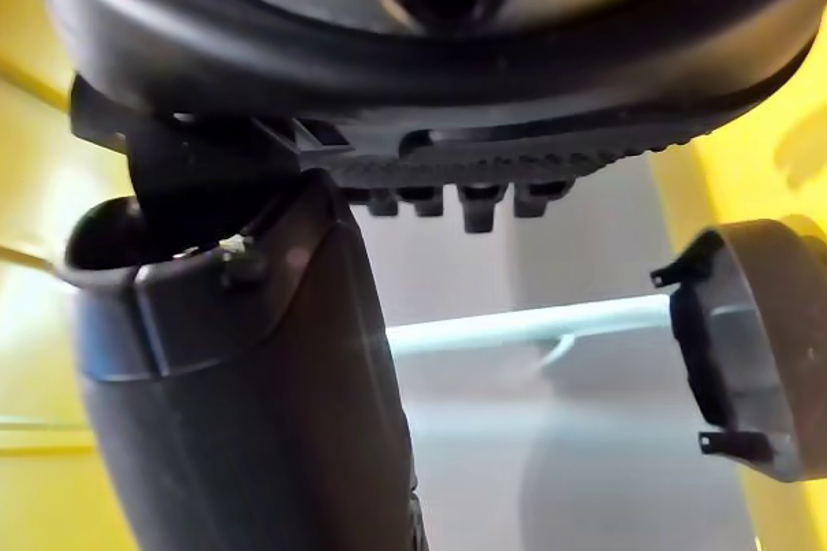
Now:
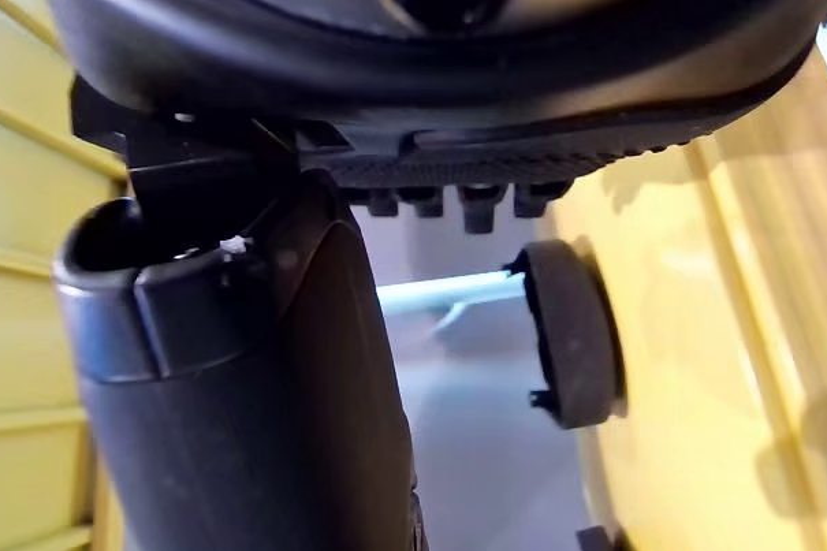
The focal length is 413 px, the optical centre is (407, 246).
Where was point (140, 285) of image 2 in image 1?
on the gripper
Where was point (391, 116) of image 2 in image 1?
on the gripper
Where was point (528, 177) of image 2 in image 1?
on the gripper
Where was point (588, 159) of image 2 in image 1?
on the gripper
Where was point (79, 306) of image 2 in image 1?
on the gripper
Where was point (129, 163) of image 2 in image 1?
on the gripper
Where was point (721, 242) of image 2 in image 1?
out of view
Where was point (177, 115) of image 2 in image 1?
on the gripper
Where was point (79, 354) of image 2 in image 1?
on the gripper
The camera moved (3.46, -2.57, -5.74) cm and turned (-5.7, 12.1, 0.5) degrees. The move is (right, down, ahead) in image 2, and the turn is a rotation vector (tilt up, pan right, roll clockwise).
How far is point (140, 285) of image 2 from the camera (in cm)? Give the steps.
Same point in image 1: it moves with the camera, so can't triangulate
Depth ≈ 4.7 cm
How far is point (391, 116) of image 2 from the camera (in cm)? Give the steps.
Same point in image 1: it moves with the camera, so can't triangulate
Depth ≈ 5.9 cm
